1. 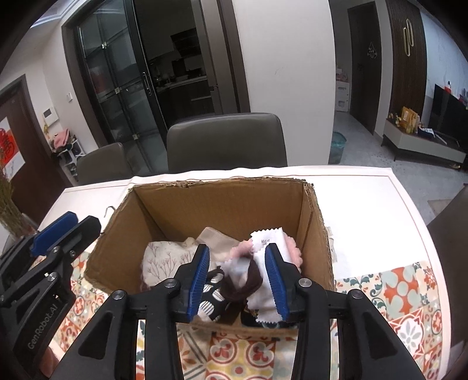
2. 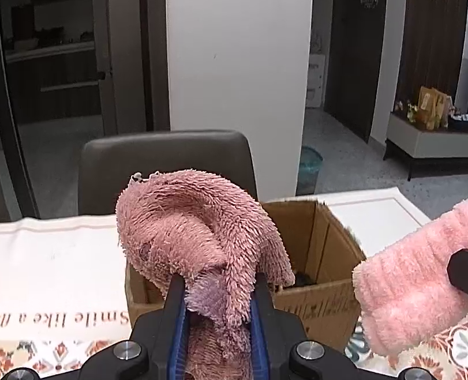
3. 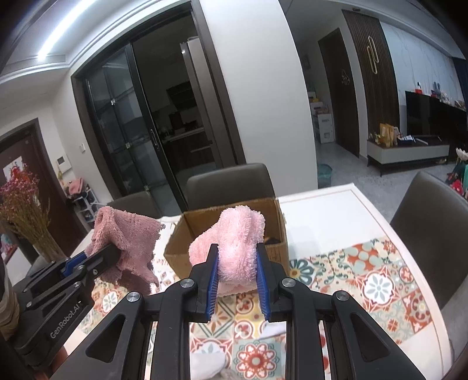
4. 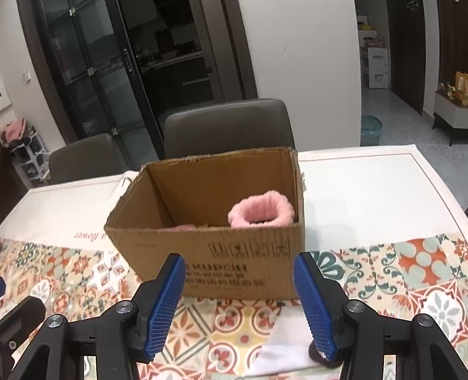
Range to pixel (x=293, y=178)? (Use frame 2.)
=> 168.0 cm.
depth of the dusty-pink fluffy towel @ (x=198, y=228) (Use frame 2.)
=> 11.8 cm.
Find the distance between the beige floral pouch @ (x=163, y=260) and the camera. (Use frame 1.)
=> 22.1 cm.
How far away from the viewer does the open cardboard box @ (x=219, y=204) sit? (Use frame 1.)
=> 22.0 cm.
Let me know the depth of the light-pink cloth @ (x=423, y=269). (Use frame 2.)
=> 15.1 cm.
